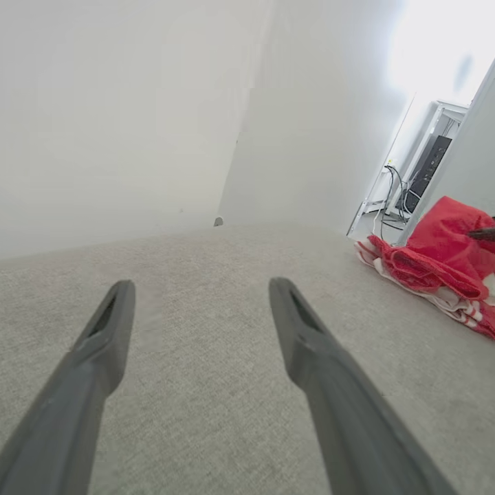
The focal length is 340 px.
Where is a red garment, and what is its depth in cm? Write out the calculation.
Location: (442, 258)
Edge pixels: (433, 293), (484, 212)
Apparent size = √((484 − 433)² + (293 − 212)²) = 96 px
Real size ≈ 10.4 cm
Depth = focal length × real size / apparent size = 340 × 10.4 / 96 = 36.8 cm
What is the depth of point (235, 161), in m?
0.701
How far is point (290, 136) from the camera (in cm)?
80.2
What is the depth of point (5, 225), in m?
0.419
